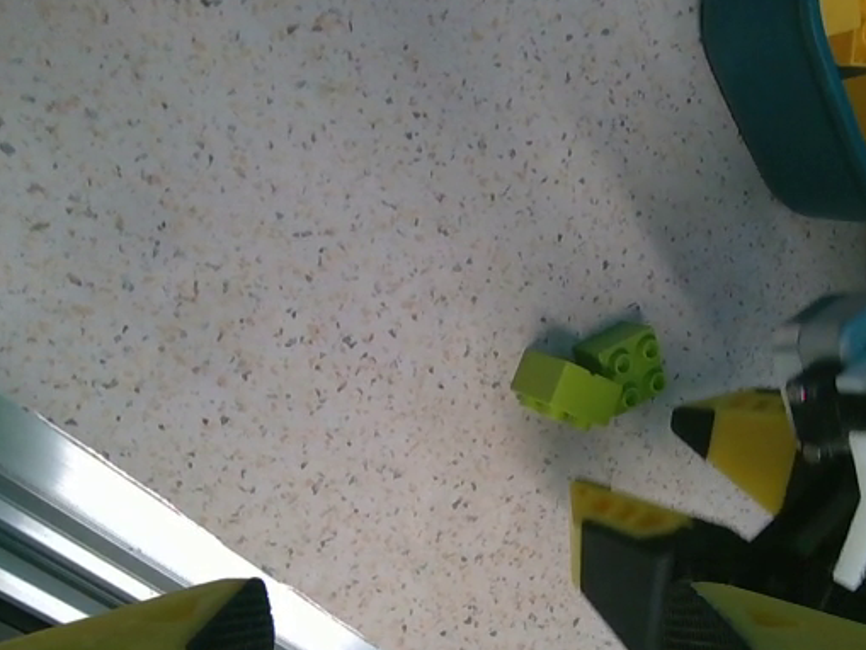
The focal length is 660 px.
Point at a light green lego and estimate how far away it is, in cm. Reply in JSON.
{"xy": [555, 388], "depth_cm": 26.1}
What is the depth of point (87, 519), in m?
0.224
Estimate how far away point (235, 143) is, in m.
0.221
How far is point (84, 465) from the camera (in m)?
0.220
